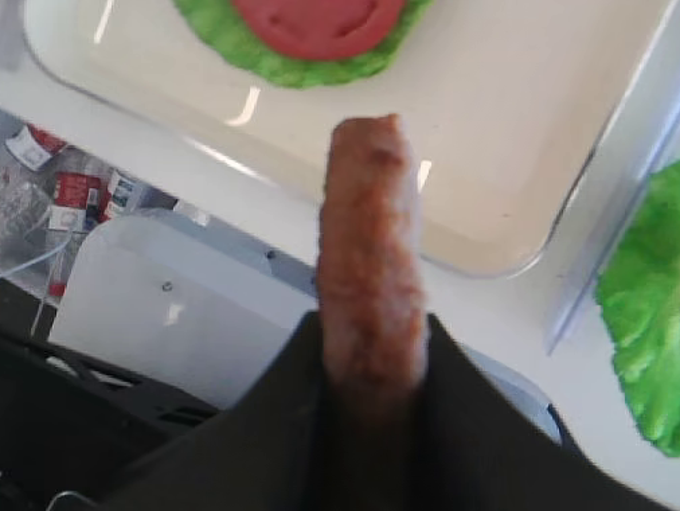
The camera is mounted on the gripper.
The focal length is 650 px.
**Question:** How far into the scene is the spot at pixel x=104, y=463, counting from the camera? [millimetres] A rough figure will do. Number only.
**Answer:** 449

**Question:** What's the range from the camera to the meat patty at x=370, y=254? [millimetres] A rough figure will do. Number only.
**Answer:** 91

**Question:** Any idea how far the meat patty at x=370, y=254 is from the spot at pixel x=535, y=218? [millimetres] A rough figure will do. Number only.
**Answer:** 210

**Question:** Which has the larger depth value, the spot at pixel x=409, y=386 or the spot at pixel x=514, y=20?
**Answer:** spot at pixel x=514, y=20

